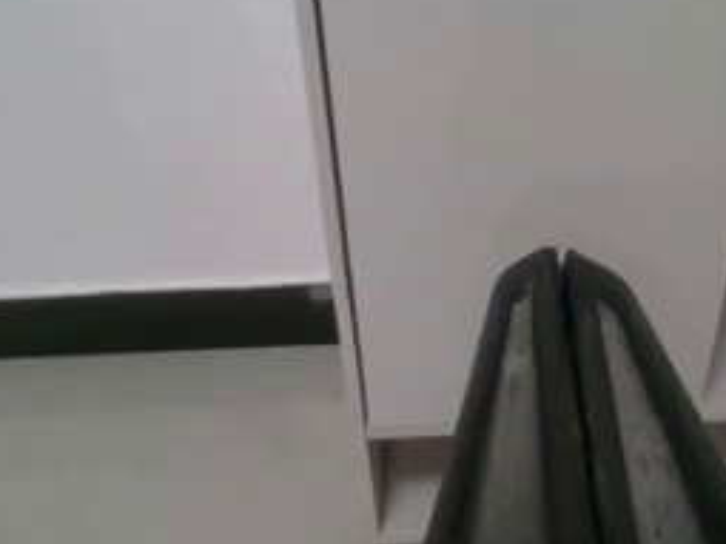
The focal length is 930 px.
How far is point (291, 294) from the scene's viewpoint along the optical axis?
3.068 ft

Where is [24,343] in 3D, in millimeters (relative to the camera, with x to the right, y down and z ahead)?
(-330, 72, 975)

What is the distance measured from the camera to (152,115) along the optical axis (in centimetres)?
84.0

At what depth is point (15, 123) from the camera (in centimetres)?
85.0

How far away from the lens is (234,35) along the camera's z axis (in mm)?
795

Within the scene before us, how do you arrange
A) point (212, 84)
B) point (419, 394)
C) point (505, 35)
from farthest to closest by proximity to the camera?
1. point (212, 84)
2. point (419, 394)
3. point (505, 35)

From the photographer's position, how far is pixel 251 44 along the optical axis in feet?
2.616

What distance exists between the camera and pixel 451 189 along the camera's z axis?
0.549 metres

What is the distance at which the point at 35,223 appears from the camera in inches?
35.75

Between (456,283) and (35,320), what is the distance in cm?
52.8

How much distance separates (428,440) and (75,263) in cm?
37.5

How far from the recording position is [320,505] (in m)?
0.817

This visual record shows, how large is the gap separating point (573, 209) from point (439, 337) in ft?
0.413

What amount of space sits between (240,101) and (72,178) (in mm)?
173

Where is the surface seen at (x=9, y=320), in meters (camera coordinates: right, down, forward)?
(-0.339, 0.049, 0.961)

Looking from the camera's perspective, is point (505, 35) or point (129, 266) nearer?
point (505, 35)

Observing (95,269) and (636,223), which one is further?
(95,269)

